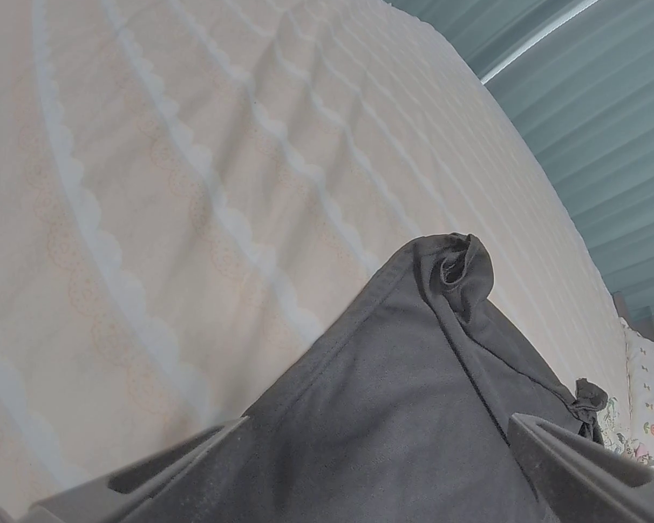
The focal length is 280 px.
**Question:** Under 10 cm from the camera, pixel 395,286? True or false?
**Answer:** false

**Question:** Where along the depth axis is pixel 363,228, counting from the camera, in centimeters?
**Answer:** Somewhere near 22.9 cm.

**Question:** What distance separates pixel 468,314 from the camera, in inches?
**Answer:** That's 9.1 in.

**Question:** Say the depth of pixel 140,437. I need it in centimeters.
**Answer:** Somewhere near 10.5 cm.

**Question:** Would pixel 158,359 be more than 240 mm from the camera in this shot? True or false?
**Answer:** false

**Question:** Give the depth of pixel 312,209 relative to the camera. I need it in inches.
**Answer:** It's about 8.3 in away.

